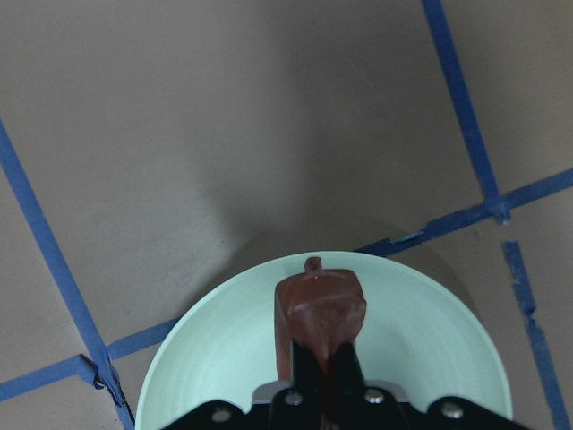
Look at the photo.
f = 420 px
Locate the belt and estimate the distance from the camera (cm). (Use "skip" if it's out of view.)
skip

